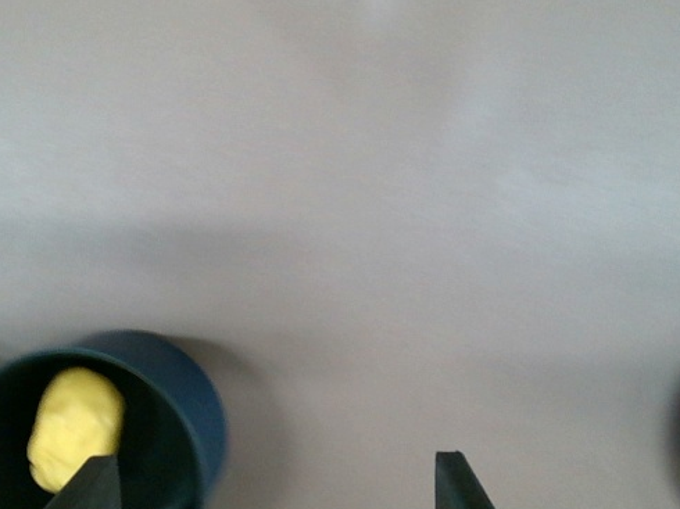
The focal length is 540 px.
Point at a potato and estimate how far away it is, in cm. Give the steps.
Location: (75, 427)
Opposite edges: (35, 421), (118, 444)
Size in the image = √((118 − 35)² + (444 − 421)²) = 86 px
True size ≈ 5.8 cm
Distance = focal length × true size / size in the image = 540 × 5.8 / 86 = 36.4 cm
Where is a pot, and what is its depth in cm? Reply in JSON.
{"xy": [178, 411], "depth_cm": 31.9}
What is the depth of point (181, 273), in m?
0.396
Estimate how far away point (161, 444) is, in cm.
41.0
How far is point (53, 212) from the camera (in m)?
0.399
